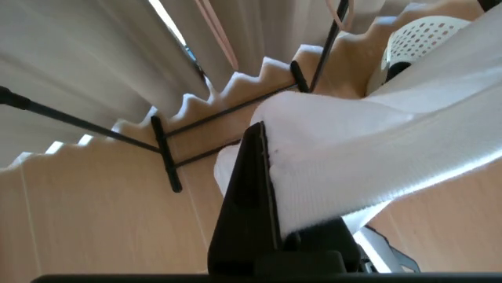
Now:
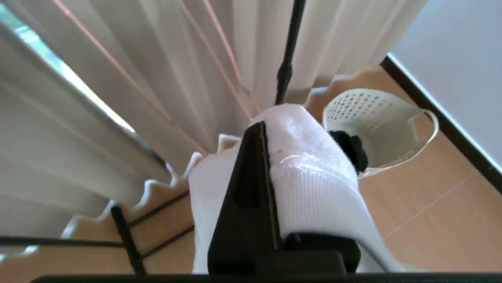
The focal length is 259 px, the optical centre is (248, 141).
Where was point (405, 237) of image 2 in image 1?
[446, 194]
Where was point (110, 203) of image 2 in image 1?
[151, 110]
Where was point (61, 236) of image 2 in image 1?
[107, 135]
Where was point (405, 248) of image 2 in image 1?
[442, 205]
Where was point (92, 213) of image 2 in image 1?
[134, 117]
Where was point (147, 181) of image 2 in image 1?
[185, 95]
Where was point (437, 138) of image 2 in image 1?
out of view
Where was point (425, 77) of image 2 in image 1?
out of view
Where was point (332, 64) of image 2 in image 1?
out of view
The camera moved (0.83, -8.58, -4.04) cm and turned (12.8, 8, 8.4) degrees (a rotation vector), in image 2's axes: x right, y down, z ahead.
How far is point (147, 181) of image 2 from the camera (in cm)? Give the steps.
Match in image 1: (185, 95)
Lens distortion: small
With the camera's turn undone = (185, 95) rotated by (-12.8, -8, -8.4) degrees = (144, 165)
Parallax in y = 165 − 181 = -16 px
Pixels from centre = 165 − 141 = 24 px
Depth = (focal length × move down − pixels from centre × move ahead) / parallax = (259 × (-8.58) − 24 × (-4.04)) / (-16) = (-2222.22 − (-96.96)) / (-16) = -2125.26 / (-16) = 132.8 cm
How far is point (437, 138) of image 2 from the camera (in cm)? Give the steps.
Match in image 1: out of view, so can't triangulate
Depth ≈ 144.7 cm
